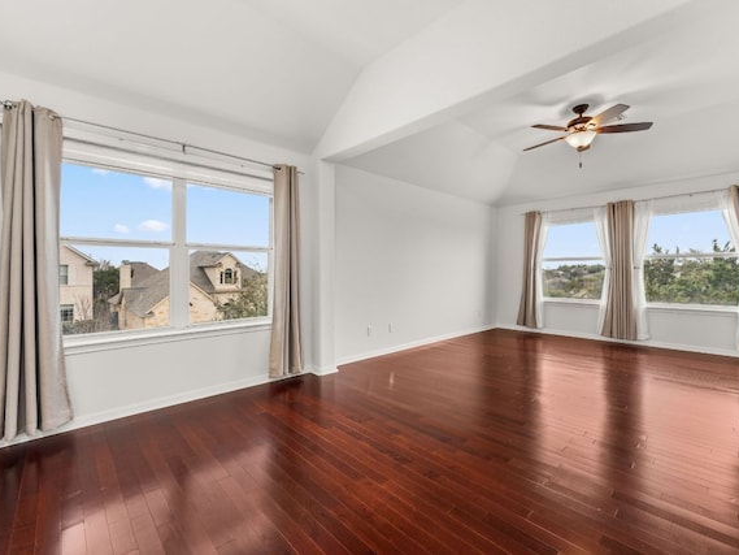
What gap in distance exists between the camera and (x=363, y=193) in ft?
16.1

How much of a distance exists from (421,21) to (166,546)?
12.0ft

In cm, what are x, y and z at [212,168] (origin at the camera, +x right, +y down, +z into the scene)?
(-151, -105, 343)

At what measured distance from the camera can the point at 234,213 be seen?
3779mm

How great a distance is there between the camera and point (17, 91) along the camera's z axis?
2.53 metres

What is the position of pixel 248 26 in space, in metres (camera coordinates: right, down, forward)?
(-0.95, -1.98, 2.80)

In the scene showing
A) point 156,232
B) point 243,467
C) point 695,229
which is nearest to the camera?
point 243,467

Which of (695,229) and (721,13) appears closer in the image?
(721,13)

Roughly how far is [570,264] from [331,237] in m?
4.88

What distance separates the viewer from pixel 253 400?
3323 mm

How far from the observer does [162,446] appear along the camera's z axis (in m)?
2.49

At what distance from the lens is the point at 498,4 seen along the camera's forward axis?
2.31 m

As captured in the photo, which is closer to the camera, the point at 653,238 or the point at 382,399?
the point at 382,399

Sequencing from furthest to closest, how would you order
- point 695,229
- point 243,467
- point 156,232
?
point 695,229, point 156,232, point 243,467

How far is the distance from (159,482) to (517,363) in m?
4.09

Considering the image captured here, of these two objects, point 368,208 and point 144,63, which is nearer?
point 144,63

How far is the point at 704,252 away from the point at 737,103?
2.24m

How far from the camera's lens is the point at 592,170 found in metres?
5.65

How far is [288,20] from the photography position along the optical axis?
111 inches

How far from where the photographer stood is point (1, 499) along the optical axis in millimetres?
1927

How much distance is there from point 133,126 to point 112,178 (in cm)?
47

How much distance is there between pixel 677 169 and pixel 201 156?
6.42m

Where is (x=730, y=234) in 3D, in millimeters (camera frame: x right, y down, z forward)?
(5210, -618, 4931)
